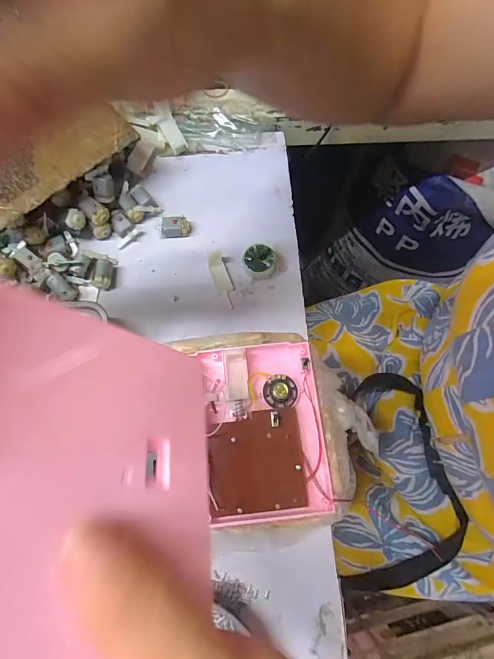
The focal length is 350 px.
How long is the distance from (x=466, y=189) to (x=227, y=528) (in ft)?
1.95

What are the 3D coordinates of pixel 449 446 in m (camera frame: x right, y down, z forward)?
(0.165, 0.096, 0.282)

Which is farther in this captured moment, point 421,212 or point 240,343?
point 421,212

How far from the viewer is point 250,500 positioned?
26.2cm

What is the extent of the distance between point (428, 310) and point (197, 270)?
0.26 metres

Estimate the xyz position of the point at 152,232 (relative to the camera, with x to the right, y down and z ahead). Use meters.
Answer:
(-0.102, -0.105, 0.372)

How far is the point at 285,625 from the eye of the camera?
0.27 m

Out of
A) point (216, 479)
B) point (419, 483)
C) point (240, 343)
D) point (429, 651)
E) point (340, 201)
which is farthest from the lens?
point (340, 201)

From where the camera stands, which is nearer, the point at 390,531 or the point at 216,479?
the point at 216,479

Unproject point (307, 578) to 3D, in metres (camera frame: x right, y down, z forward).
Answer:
(0.047, 0.196, 0.273)

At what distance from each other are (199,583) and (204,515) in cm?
2.2

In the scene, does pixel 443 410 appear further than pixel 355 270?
No

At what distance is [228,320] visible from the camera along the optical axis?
34.2 centimetres

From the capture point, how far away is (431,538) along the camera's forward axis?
347mm

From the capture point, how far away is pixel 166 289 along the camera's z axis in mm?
355

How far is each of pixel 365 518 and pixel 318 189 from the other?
2.189ft

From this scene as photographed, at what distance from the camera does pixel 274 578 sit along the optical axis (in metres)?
0.27

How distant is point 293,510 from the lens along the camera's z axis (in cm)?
25.8

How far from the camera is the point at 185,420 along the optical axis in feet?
0.51

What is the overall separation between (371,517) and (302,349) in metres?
0.20

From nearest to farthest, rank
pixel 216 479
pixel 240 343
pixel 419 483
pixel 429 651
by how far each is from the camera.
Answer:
pixel 216 479 < pixel 240 343 < pixel 419 483 < pixel 429 651

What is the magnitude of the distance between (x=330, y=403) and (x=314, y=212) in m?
0.65

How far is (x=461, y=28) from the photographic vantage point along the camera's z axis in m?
0.20
